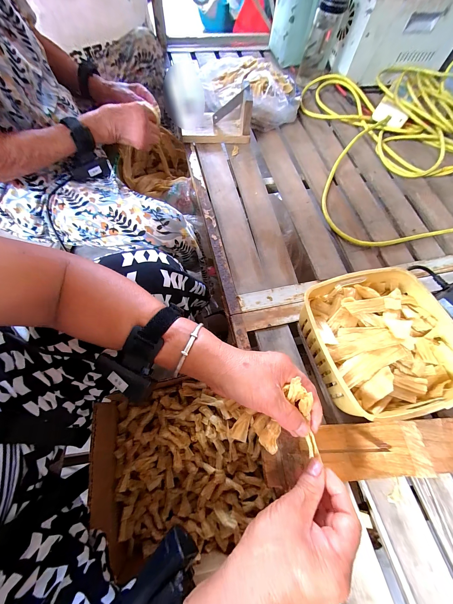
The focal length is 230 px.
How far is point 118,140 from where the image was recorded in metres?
0.441

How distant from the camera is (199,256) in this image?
472 mm

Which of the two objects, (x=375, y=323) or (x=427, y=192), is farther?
(x=427, y=192)

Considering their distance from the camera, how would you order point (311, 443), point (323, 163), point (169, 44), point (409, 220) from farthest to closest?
point (169, 44)
point (323, 163)
point (409, 220)
point (311, 443)

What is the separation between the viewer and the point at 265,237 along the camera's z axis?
1.520 ft

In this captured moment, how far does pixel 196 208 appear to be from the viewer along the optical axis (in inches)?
22.71

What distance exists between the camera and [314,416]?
0.817 feet

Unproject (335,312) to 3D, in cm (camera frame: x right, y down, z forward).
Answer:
(15.6, 1.5, 33.5)

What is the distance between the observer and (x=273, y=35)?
2.252 feet

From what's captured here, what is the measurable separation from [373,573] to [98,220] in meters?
0.600

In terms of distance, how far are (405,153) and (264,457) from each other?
0.778m

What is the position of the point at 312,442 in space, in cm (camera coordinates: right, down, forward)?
(9.2, 15.0, 24.9)

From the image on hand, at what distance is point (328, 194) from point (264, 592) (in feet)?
1.945

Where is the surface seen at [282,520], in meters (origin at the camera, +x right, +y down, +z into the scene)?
(0.046, 0.181, 0.194)

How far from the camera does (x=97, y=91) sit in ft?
1.641

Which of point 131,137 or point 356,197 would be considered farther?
point 356,197

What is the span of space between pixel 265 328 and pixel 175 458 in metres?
0.277

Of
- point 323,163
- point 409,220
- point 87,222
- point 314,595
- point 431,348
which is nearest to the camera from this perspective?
point 314,595

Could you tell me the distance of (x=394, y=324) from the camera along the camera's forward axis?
30.8 centimetres

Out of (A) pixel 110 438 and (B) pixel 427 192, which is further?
(B) pixel 427 192

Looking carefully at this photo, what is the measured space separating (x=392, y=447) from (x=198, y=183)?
1.743ft

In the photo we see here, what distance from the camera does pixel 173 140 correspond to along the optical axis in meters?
0.633

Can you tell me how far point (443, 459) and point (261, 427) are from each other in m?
0.241
